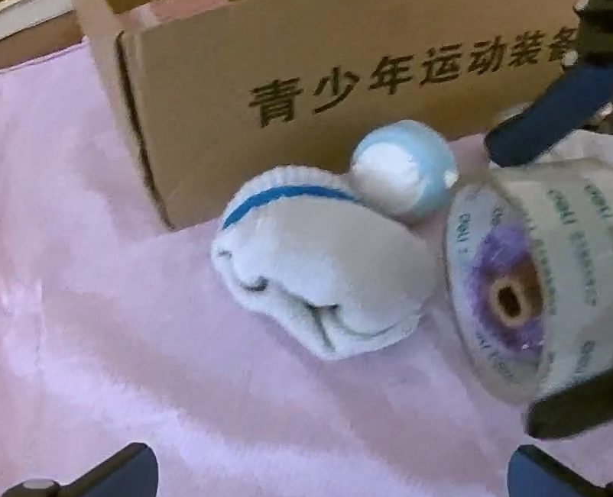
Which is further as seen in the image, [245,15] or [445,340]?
[445,340]

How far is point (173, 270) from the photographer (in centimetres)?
25.2

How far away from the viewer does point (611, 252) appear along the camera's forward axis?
0.153m

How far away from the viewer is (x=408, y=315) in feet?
0.677

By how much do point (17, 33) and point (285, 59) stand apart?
34.4cm

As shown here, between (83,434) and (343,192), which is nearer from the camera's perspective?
(83,434)

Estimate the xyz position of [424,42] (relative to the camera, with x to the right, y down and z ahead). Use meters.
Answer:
(0.053, -0.096, 0.246)

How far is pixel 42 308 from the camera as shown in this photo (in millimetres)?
239

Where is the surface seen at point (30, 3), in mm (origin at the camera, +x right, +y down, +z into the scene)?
(-242, -222, 427)

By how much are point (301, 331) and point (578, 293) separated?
3.91 inches

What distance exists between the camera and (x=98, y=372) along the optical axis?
0.713 ft

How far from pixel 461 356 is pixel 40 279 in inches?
7.60

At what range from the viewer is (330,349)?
0.209 m

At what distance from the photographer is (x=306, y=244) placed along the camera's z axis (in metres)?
0.198

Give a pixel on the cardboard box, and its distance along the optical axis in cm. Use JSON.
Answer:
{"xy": [341, 84], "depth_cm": 24.6}

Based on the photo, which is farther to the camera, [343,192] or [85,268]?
[85,268]

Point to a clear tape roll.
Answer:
(560, 275)

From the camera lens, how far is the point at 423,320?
23.2 cm

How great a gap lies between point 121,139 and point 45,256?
0.084 meters
